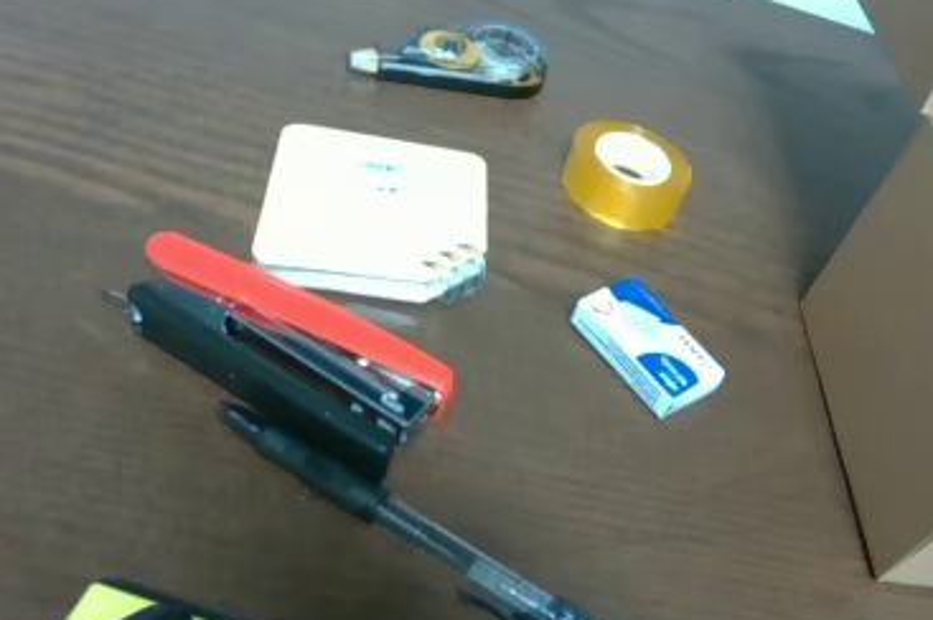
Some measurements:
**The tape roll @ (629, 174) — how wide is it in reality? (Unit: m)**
0.052

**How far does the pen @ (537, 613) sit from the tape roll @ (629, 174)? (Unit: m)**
0.205

